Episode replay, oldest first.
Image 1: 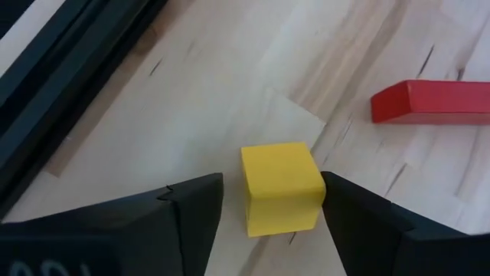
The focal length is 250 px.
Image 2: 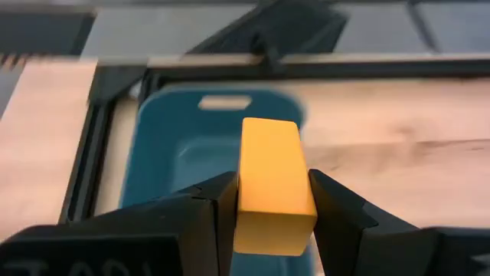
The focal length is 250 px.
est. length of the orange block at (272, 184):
6.3cm
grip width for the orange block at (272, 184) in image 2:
2.7cm
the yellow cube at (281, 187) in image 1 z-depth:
9.1cm
